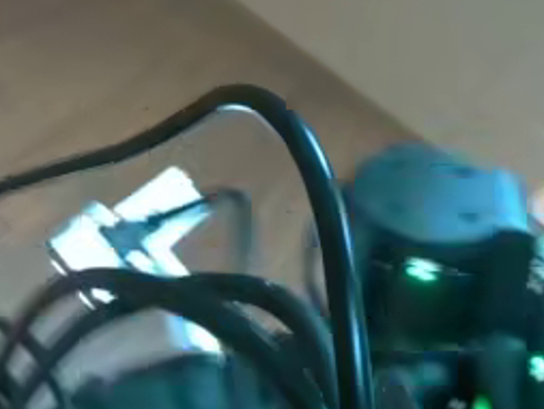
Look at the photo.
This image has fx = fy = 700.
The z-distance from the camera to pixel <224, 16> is 81.4 cm.
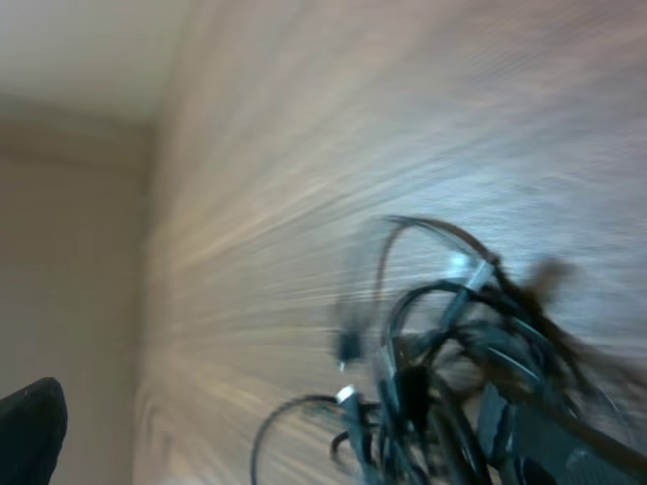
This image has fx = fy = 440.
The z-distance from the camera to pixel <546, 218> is 15.9 cm.
